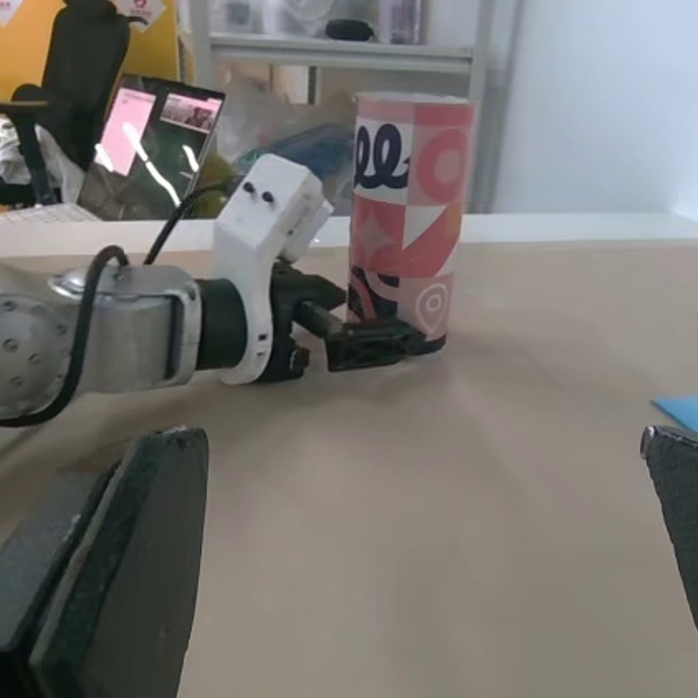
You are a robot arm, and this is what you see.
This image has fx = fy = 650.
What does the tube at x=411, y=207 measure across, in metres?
about 0.065m
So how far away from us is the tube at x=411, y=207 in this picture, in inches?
about 14.6in
